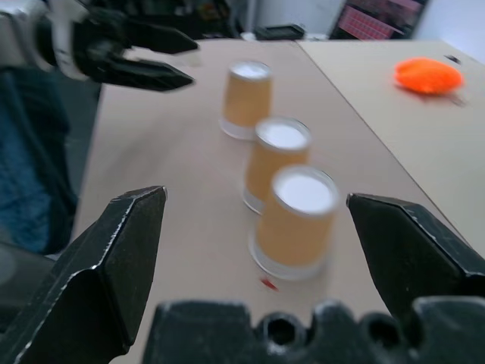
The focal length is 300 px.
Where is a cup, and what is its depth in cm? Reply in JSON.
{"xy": [290, 239], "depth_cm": 23.7}
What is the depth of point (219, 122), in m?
0.445
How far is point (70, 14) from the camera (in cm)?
25.5
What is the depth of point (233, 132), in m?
0.408
